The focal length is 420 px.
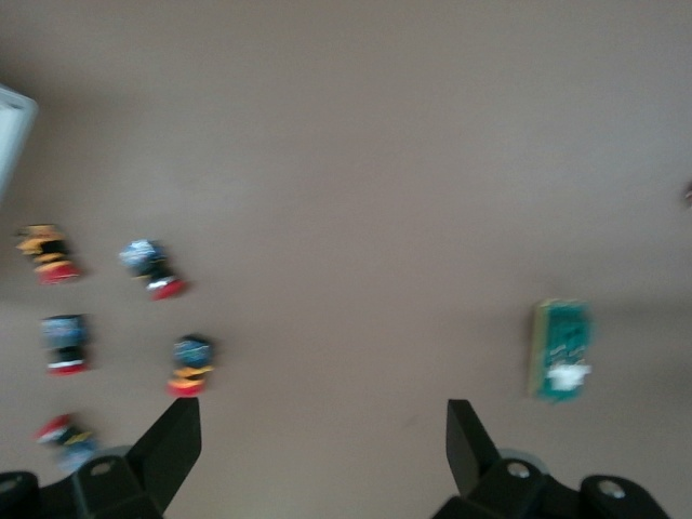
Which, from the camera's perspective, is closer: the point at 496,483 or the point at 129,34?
the point at 496,483

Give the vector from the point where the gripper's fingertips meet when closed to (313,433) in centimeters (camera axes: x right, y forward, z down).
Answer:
(-4.0, 41.3, 17.1)

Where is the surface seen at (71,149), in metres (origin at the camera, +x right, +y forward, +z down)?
(-0.367, 0.549, -0.151)

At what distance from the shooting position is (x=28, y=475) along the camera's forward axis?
4.07 inches

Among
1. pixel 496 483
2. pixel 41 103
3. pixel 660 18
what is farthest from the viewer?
pixel 41 103

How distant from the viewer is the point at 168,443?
0.12 m

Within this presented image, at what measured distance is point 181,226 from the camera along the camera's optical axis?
1.814 ft

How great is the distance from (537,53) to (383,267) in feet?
1.05

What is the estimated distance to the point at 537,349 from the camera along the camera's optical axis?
52.5 cm

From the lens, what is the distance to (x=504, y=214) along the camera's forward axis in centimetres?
52.7

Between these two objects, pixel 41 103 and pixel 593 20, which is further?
pixel 41 103

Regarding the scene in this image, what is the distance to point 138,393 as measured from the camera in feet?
1.92

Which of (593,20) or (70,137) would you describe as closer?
(593,20)

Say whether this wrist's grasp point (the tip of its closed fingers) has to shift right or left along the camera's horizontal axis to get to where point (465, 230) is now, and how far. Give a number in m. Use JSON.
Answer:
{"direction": "right", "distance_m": 0.158}

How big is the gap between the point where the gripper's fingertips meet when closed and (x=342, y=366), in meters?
0.41

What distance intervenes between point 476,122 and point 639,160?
0.20m

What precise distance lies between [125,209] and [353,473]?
474mm

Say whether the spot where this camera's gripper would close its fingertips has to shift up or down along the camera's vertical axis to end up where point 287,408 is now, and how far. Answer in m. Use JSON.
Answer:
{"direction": "down", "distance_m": 0.136}

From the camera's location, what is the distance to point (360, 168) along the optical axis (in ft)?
1.74

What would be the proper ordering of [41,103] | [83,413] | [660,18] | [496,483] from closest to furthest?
1. [496,483]
2. [660,18]
3. [41,103]
4. [83,413]

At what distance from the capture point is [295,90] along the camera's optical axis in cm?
52.3

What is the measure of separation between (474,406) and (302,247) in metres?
0.31

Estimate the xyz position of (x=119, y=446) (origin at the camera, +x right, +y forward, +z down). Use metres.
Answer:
(-0.329, 0.595, 0.260)

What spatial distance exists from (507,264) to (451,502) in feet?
1.59

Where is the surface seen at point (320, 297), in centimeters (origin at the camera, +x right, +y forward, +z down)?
(-3.8, 55.4, 4.4)

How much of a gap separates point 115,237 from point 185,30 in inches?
11.10

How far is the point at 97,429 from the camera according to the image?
0.60 metres
